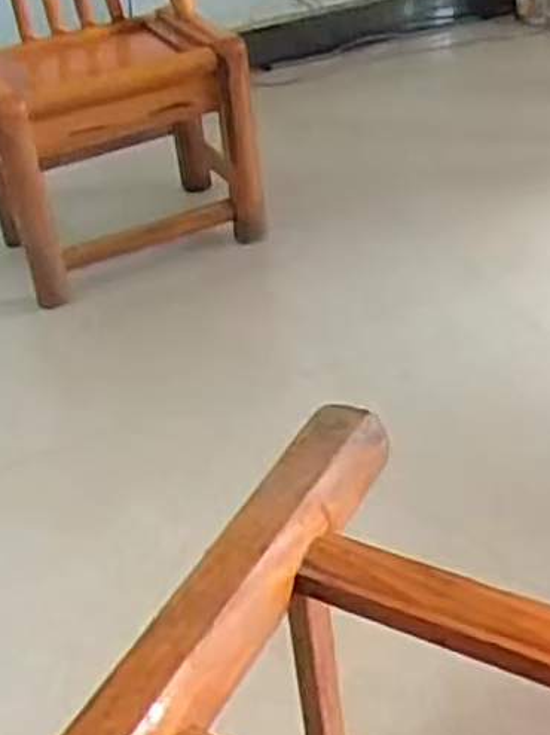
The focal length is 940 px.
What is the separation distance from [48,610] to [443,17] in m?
1.628

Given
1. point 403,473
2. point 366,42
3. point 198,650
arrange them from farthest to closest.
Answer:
point 366,42 > point 403,473 > point 198,650

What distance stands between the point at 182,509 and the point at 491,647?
63.0 cm

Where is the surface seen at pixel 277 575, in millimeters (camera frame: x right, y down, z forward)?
(1, 97, 452)

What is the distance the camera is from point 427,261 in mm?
1265

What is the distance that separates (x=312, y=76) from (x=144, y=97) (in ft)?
2.156

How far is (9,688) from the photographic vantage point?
872mm

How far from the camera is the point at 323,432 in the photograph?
1.702ft

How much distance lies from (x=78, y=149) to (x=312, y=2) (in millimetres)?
937

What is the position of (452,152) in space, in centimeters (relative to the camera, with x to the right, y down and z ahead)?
(27.9, -33.7, 147.0)

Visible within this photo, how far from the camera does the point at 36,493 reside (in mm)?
1033

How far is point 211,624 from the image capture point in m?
0.421

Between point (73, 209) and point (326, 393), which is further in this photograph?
point (73, 209)

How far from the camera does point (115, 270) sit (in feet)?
4.430

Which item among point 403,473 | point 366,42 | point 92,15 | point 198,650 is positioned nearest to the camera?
point 198,650

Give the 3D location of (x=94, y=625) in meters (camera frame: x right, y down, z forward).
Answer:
(-0.175, 0.248, 0.930)

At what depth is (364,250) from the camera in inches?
50.73

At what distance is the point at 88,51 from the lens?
133.5cm

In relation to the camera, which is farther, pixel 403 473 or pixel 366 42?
pixel 366 42

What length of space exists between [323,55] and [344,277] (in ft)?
3.039

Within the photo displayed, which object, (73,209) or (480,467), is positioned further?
(73,209)

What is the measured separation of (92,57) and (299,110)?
1.248 ft

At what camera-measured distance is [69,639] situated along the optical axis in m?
0.918
